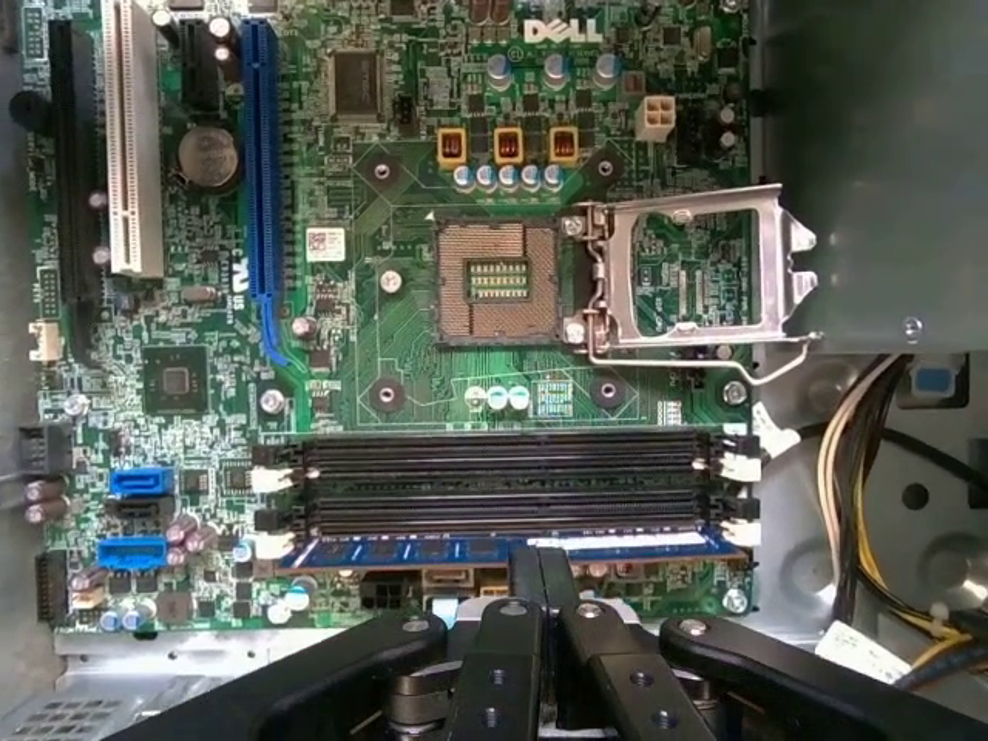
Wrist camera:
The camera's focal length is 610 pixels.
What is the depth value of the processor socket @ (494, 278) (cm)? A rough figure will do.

Maybe 20 cm.

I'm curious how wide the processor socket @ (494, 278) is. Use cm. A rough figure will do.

4 cm wide.

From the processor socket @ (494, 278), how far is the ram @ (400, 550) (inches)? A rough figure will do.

About 4 in apart.

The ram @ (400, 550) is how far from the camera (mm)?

It's 191 mm away.

